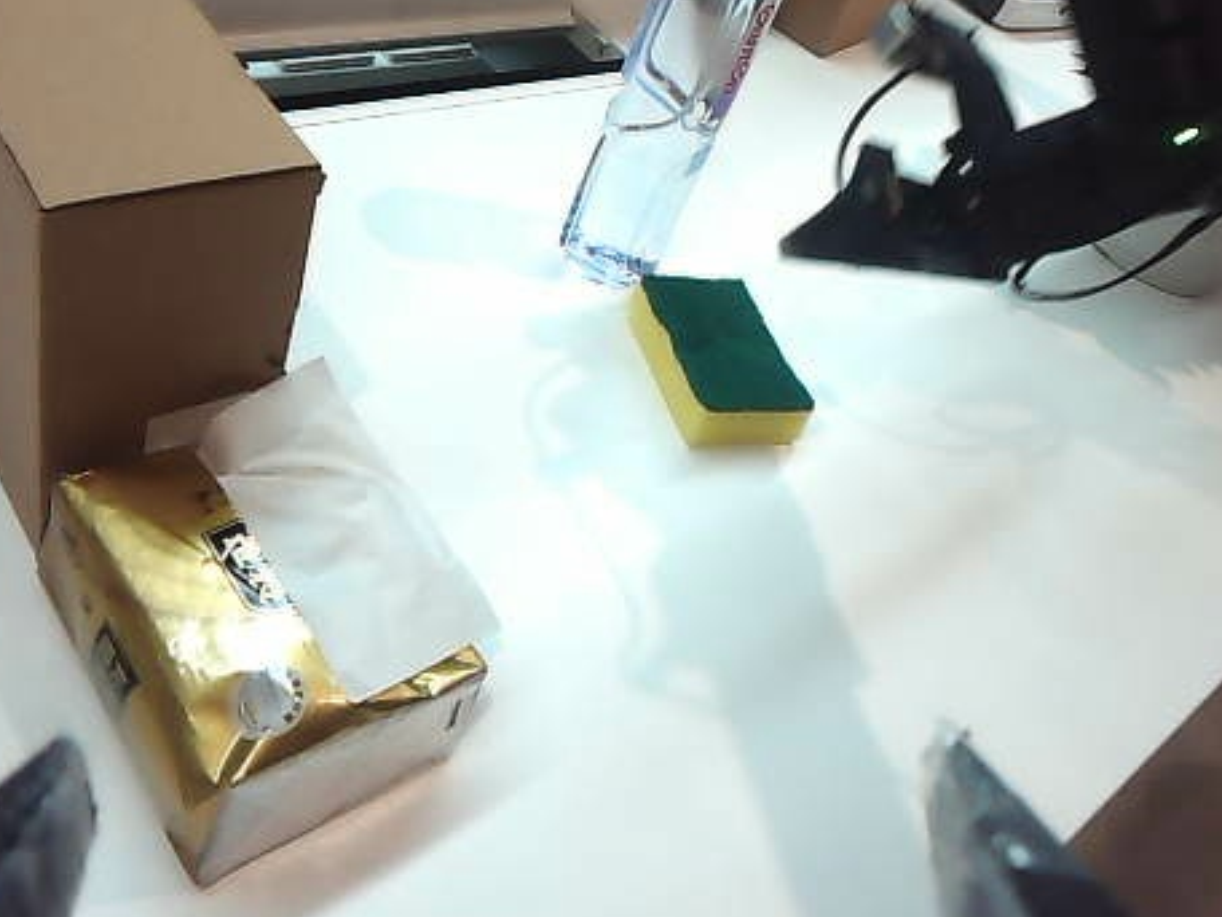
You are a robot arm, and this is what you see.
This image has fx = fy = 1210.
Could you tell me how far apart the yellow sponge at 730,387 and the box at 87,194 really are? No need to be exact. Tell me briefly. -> Best guess: 14 inches.
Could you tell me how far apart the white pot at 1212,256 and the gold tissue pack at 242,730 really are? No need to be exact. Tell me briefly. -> Best guess: 30 inches.
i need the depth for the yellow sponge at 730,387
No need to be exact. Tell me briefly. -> About 25 inches.
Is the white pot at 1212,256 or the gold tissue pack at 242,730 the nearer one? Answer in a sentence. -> The gold tissue pack is the nearer one.
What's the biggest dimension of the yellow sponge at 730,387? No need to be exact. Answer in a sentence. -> I'd guess 4 inches.
